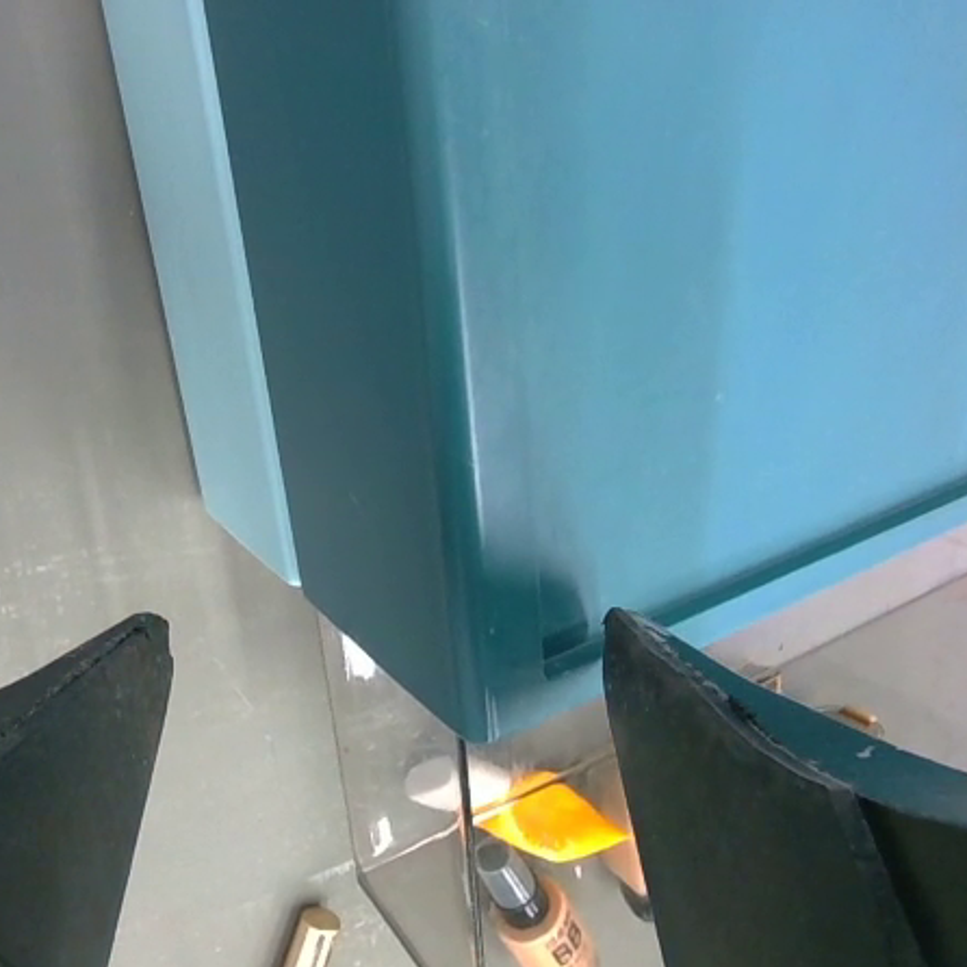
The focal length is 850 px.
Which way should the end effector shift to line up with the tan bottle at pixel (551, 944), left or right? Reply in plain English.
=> From what I can see, right.
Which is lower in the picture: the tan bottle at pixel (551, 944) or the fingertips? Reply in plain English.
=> In the picture, the tan bottle at pixel (551, 944) appears lower than the fingertips.
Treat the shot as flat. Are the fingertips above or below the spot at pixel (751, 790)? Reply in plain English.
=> In the shot, the fingertips are above the spot at pixel (751, 790).
